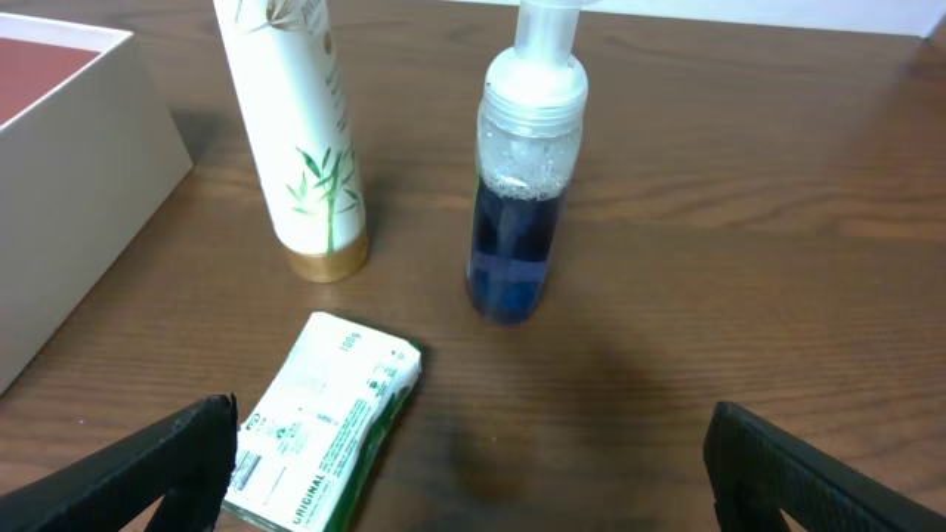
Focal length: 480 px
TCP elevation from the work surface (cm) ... 12.2
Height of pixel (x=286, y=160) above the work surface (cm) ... 8.7
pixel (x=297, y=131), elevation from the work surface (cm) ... 10.1
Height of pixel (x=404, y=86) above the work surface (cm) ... 0.0
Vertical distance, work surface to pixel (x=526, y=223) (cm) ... 7.5
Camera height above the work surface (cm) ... 21.6
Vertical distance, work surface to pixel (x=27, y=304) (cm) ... 2.5
